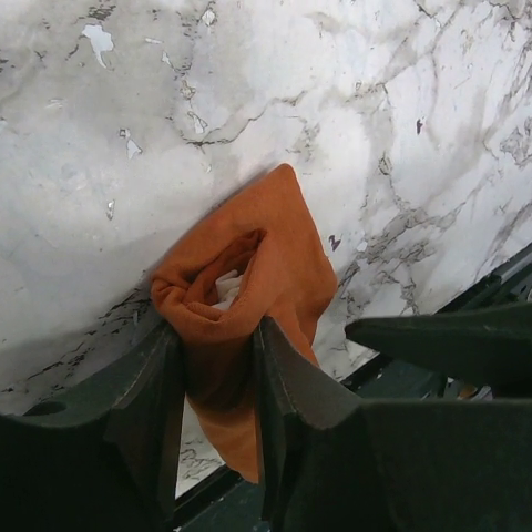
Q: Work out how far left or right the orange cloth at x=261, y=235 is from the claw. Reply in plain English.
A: Roughly 0.015 m to the right for the orange cloth.
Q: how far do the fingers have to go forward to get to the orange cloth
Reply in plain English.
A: Close to 0.027 m.
